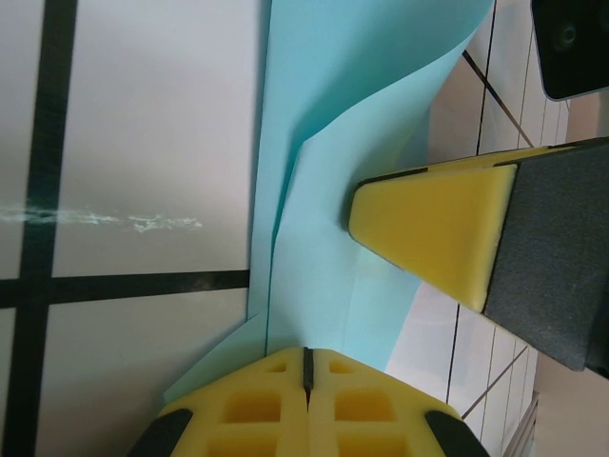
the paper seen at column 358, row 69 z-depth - 10.5cm
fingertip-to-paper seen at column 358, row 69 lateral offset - right by 1.4cm
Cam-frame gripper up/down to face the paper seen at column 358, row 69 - up
